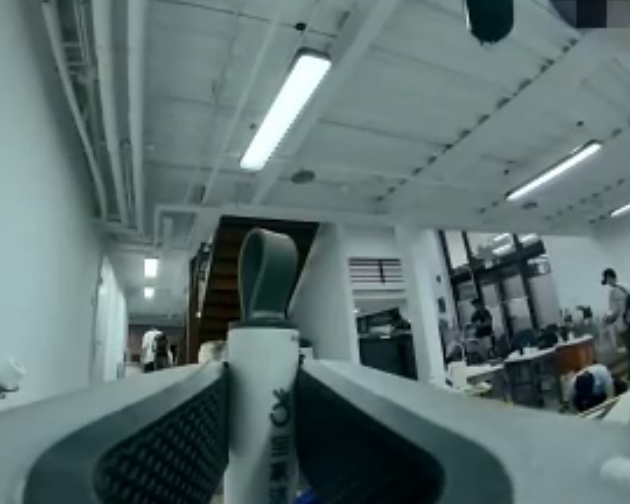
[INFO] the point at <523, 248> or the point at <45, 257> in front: point at <45, 257>
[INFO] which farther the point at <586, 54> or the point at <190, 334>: point at <190, 334>
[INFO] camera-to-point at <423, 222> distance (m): 4.37
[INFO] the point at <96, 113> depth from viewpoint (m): 1.89
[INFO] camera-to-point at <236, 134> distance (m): 2.73
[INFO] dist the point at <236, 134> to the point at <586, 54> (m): 2.88
